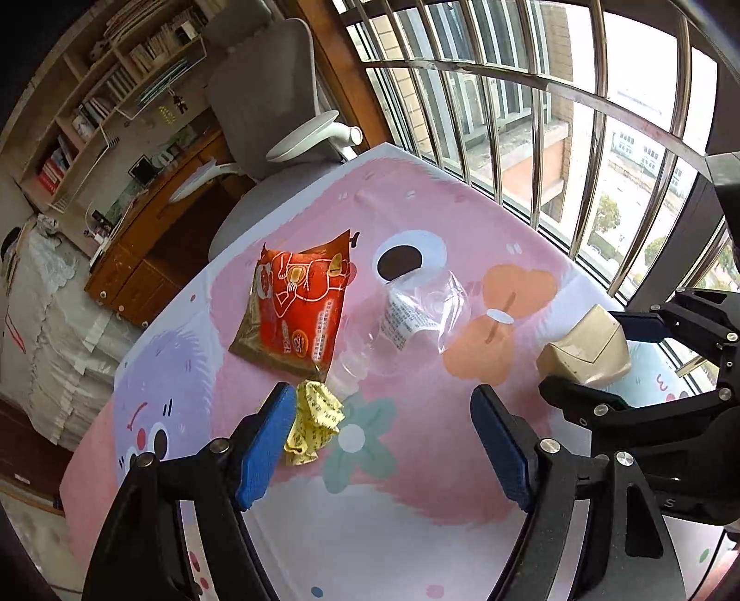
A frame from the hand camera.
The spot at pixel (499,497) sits 14.0 cm from the camera.
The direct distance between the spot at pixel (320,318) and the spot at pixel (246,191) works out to 114.7 cm.
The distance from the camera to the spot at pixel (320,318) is 20.9 cm.
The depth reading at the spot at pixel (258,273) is 24.4 cm.
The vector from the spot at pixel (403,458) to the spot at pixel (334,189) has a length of 33.4 cm.
